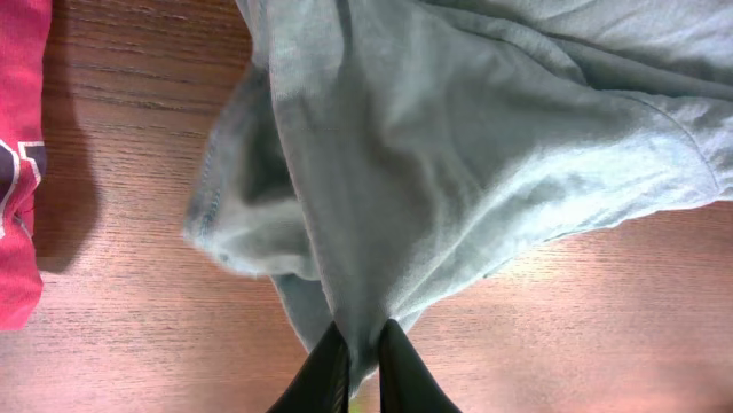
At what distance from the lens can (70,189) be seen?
0.156 meters

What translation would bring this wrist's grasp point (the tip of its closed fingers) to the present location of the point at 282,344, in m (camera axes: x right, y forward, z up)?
(-0.052, 0.134, -0.051)

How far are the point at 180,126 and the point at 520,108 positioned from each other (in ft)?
0.462

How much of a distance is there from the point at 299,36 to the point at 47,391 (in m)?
0.256

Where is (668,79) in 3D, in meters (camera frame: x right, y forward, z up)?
(0.136, 0.166, 0.058)

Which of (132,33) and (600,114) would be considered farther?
(600,114)

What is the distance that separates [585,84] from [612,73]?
0.013 metres

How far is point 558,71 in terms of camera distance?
0.157 m

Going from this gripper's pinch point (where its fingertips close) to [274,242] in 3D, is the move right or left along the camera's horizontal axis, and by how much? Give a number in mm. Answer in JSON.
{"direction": "left", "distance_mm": 42}

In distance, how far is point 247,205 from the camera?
0.160 meters

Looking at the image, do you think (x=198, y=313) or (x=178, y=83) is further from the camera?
(x=198, y=313)

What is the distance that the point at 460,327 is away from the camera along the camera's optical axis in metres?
0.245

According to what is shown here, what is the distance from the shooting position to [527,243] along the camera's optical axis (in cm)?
20.0

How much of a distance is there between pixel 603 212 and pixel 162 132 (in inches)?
8.56

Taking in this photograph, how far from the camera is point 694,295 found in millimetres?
263

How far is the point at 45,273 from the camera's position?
177mm

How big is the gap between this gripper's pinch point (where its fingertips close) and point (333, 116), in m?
0.091

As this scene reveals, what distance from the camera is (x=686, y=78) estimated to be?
167mm

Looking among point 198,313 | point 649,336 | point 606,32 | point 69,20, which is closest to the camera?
point 69,20

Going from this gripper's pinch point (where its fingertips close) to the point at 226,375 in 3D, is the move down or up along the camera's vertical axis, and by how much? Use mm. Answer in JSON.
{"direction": "down", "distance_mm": 74}

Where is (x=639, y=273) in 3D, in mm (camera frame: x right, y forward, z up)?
(178, 241, -43)

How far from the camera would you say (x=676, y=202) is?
202mm

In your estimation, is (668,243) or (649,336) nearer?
(668,243)

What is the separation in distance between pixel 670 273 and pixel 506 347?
0.389 ft

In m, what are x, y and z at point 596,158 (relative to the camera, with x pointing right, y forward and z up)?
(0.105, 0.170, 0.022)

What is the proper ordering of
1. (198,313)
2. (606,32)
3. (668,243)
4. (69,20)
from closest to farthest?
(69,20) → (606,32) → (198,313) → (668,243)

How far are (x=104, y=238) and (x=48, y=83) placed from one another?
2.77 inches
